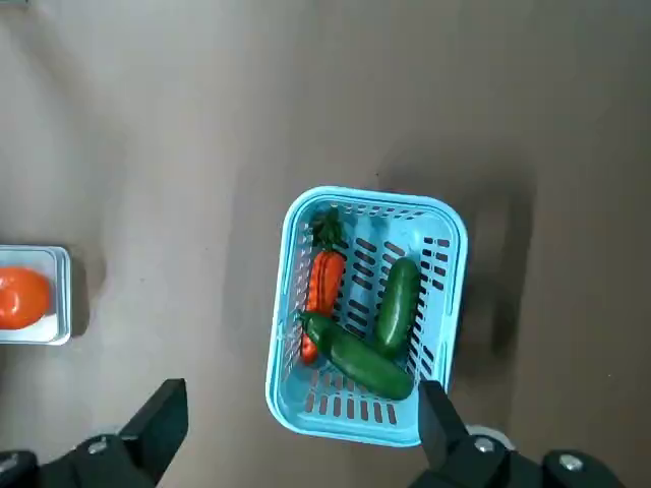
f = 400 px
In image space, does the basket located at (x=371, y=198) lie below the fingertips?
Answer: no
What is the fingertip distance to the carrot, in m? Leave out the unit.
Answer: 0.38
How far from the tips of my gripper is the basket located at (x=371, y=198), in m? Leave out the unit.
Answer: 0.29
